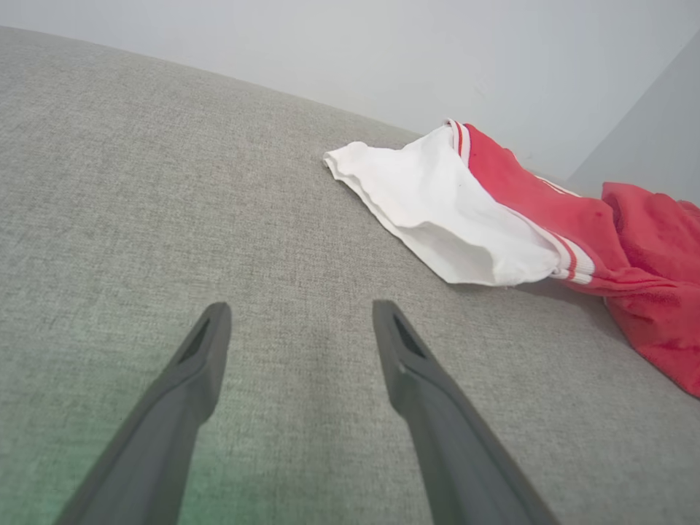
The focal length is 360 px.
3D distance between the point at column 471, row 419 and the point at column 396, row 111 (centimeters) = 56.8
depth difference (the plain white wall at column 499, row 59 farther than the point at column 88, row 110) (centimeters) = 35.4
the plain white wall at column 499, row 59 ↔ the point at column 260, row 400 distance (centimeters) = 60.0
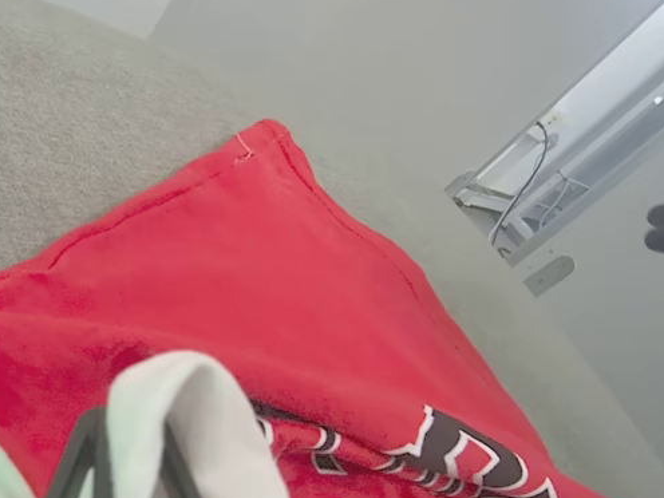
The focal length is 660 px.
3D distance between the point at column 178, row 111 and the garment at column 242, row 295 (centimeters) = 13.4
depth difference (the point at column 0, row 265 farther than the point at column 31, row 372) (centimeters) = 3.3
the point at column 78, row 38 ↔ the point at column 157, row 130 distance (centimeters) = 7.5
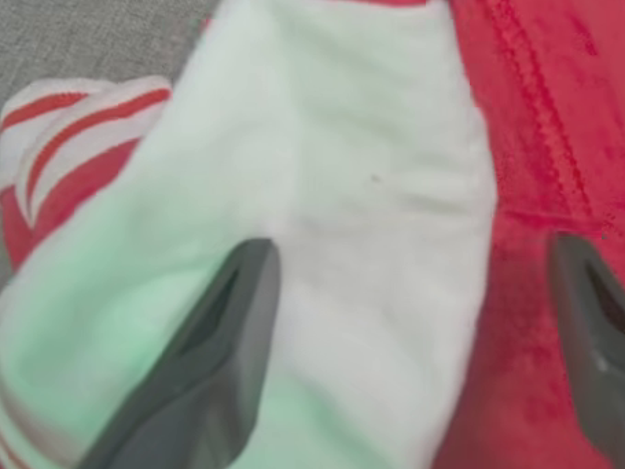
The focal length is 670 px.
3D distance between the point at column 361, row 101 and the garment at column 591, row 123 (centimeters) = 4.3
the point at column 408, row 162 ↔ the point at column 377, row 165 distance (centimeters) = 0.6
